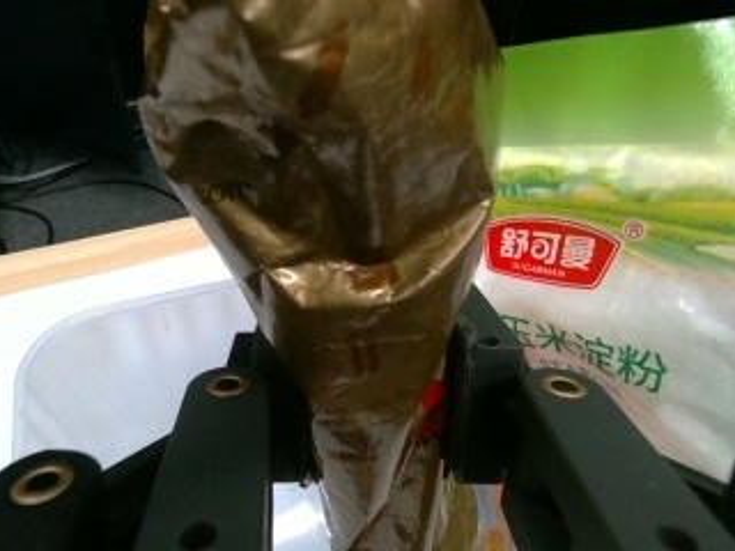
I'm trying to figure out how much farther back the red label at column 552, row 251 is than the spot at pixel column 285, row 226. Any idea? About 3.6 in
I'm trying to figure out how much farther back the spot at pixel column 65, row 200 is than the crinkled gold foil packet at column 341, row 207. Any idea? About 51.3 in
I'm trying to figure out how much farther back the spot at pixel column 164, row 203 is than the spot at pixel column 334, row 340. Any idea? About 52.3 in
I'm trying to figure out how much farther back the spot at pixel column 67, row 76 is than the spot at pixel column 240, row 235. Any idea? About 43.9 in
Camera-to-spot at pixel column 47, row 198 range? About 53.4 in
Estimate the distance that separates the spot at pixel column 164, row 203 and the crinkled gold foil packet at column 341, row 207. About 57.9 in
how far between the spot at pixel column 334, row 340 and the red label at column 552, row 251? About 4.2 in
